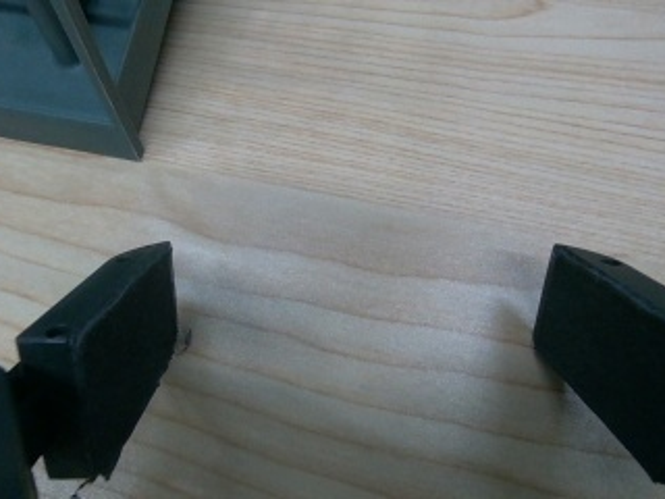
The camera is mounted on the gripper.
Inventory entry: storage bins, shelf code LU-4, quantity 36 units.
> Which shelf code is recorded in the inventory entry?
LU-4
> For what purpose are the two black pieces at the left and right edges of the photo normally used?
Grasping and holding objects
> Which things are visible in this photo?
The photo shows two black gripper fingers, part of a dark grey-green tray or container, and a light wood-grain surface.
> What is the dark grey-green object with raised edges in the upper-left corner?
A tray or open container
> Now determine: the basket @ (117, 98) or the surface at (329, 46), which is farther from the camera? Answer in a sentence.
The more distant is the surface at (329, 46).
